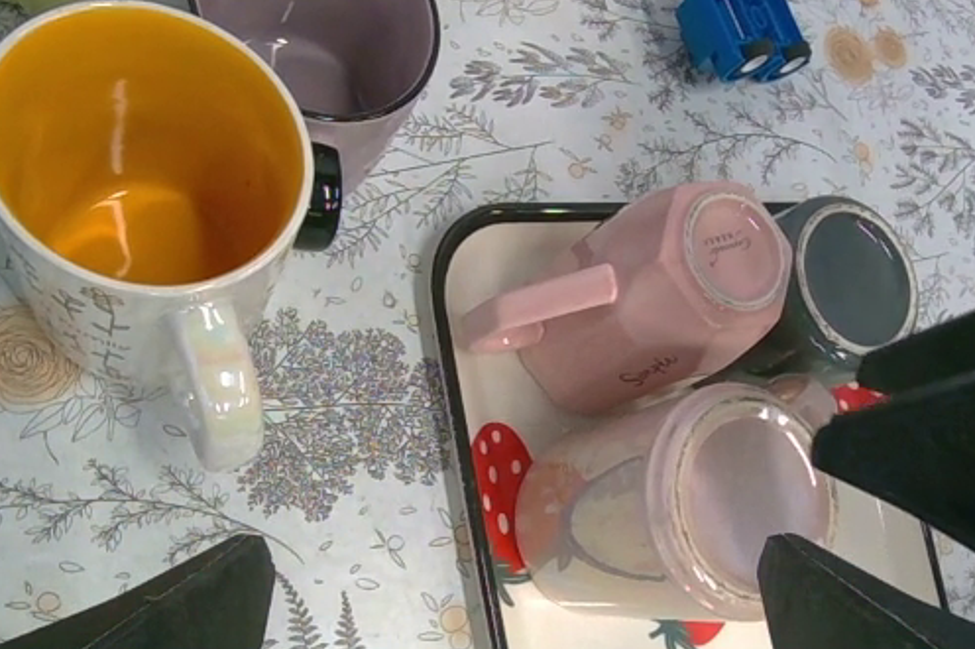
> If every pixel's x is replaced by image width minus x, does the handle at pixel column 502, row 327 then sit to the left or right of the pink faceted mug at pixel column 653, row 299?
Right.
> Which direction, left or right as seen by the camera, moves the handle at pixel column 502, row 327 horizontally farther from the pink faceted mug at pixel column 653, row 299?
Left.
